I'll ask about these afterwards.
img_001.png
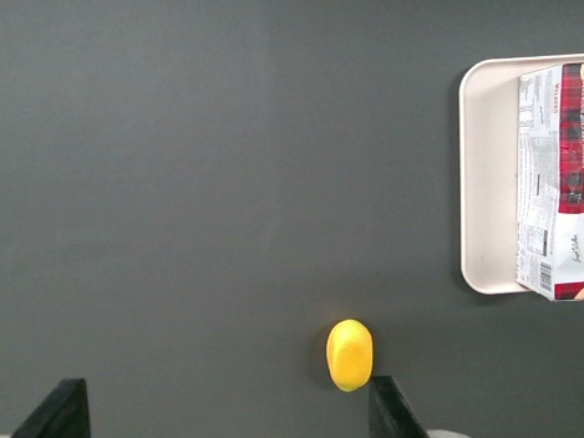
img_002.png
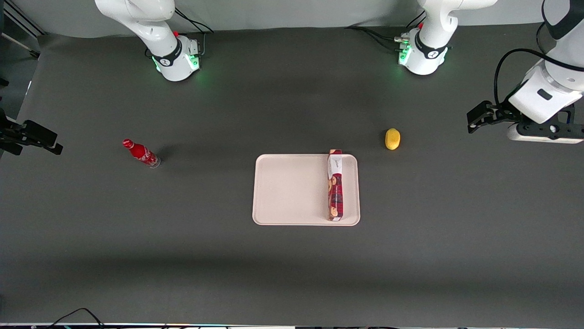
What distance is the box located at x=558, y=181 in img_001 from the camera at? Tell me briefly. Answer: Close to 0.519m.
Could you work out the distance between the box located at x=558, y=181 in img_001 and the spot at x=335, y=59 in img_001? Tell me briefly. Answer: 0.268m or so.
